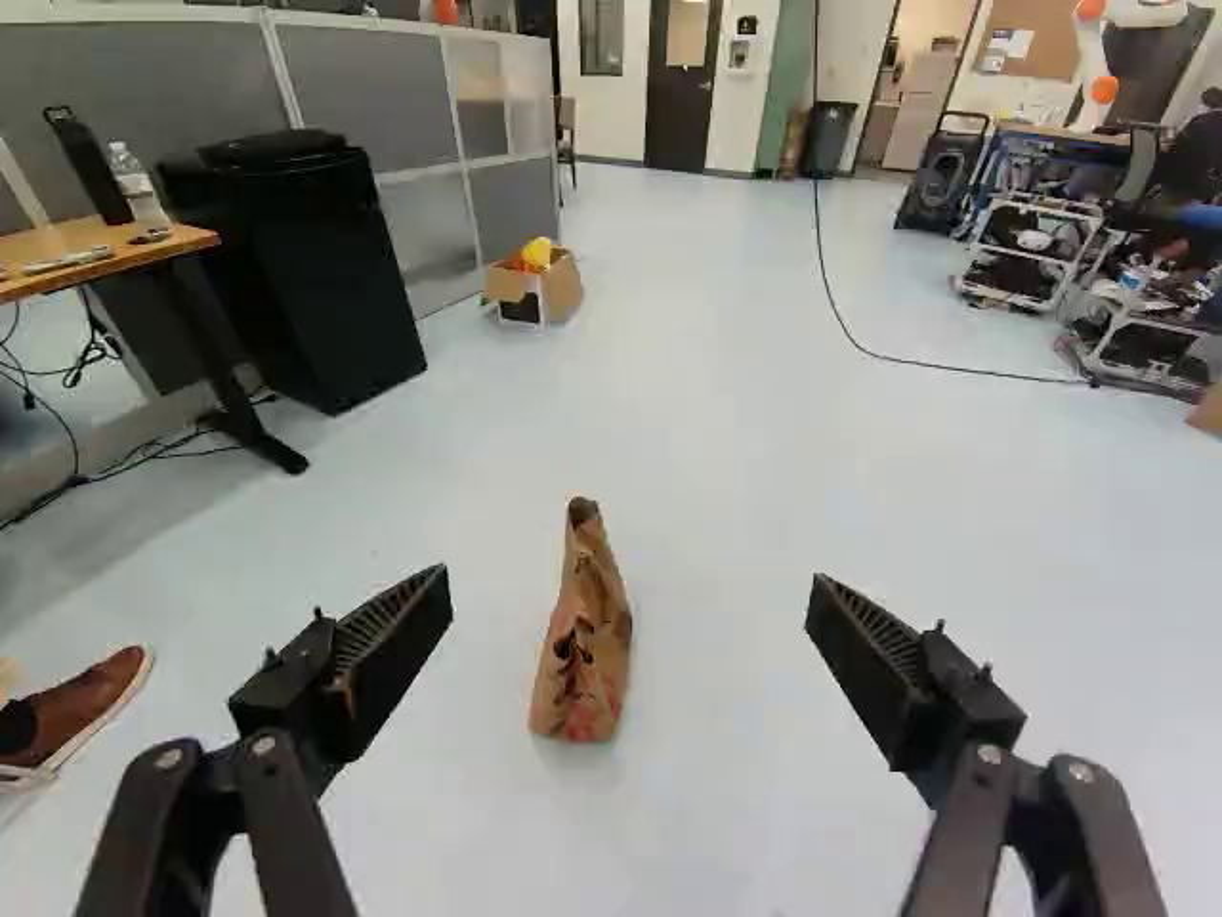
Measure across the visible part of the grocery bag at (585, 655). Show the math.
Actual span ≈ 39.3 cm
Opposite edges: (570, 740), (608, 537)
Span in the image = √((608 - 570)² + (740 - 537)²) = 207 px
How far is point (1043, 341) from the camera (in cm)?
240.4
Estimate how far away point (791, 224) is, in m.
4.321
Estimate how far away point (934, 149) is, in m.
3.876
